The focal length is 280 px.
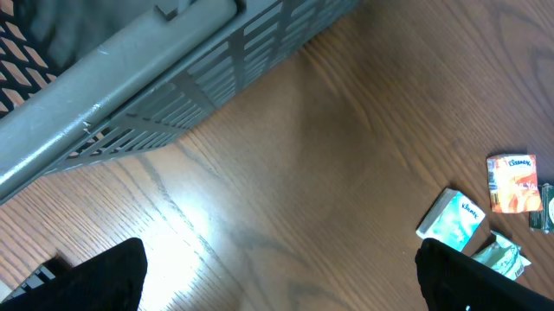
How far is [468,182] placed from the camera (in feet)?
1.243

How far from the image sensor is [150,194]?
0.340 m

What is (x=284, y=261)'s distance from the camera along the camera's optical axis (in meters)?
0.355

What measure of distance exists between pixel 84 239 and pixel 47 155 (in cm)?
28.3

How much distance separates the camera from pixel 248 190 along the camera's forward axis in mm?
351

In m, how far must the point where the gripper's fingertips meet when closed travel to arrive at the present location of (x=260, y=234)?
0.266

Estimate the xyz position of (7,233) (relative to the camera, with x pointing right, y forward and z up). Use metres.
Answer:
(-0.317, 0.325, -0.090)

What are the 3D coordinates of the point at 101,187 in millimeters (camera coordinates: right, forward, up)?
(-213, 335, -38)

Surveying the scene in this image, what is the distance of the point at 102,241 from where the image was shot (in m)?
0.335

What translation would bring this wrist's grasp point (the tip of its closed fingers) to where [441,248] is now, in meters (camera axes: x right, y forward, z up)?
(0.049, -0.013, 0.007)

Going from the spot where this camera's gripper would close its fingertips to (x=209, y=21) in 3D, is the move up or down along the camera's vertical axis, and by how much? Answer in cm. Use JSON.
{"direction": "up", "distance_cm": 8.7}

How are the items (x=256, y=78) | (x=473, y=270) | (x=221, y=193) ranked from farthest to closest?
(x=221, y=193), (x=256, y=78), (x=473, y=270)

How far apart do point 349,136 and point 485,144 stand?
19.3 centimetres

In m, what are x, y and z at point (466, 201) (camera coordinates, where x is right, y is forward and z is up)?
(0.233, 0.347, -0.057)

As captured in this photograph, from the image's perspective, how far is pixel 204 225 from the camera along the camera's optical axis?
0.346m

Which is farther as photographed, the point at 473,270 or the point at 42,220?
the point at 42,220

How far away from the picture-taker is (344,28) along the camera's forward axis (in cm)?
36.6

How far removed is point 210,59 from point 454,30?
0.382 meters

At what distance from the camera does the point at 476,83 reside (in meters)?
0.382

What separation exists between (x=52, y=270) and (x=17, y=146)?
30.0cm

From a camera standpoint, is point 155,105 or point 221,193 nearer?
point 155,105

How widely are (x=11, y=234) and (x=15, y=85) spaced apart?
0.635 feet

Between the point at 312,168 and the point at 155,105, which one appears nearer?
the point at 155,105

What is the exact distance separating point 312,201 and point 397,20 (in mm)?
268

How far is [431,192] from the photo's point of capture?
1.226ft

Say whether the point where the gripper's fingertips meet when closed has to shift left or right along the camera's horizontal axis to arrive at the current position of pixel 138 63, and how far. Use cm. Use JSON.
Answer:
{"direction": "left", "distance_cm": 5.3}

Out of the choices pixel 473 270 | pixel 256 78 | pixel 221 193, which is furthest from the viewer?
pixel 221 193
